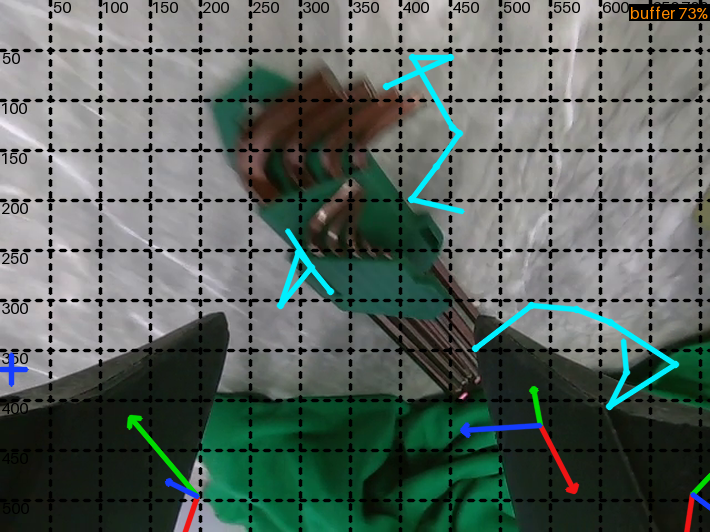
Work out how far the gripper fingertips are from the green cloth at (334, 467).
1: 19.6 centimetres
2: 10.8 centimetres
2
